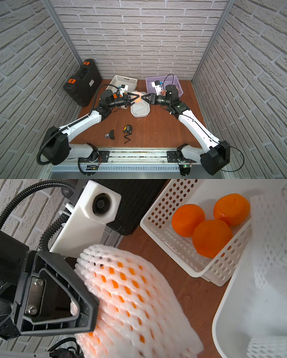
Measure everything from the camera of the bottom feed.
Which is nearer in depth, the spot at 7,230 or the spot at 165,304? the spot at 165,304
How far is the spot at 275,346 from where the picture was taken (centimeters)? approx. 29.3 cm
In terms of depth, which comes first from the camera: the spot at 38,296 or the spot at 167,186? the spot at 38,296
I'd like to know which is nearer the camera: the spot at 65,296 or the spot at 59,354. the spot at 65,296
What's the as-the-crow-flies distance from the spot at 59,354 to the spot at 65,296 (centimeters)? approx. 40.8 cm
